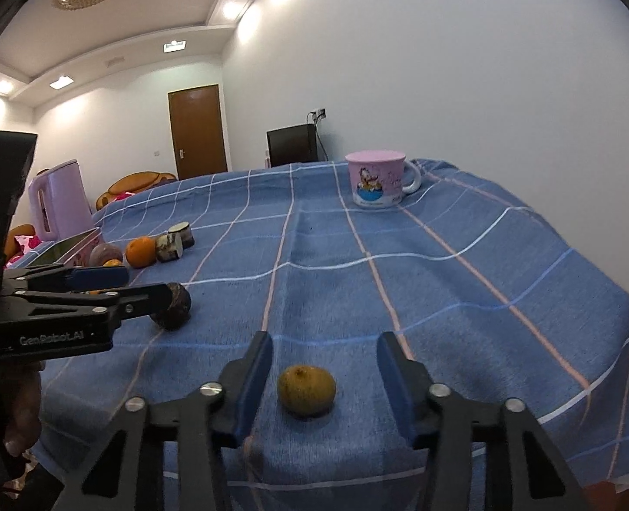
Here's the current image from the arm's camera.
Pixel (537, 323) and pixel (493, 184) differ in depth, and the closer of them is pixel (537, 323).
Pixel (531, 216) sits 8 inches from the camera.
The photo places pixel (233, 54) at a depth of 117 inches.
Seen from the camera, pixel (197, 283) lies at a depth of 10 inches.
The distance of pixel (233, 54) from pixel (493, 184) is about 165 inches.
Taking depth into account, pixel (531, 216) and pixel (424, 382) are 9 inches apart.
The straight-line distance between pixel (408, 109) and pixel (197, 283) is 48 inches.
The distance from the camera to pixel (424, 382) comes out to 3 inches.
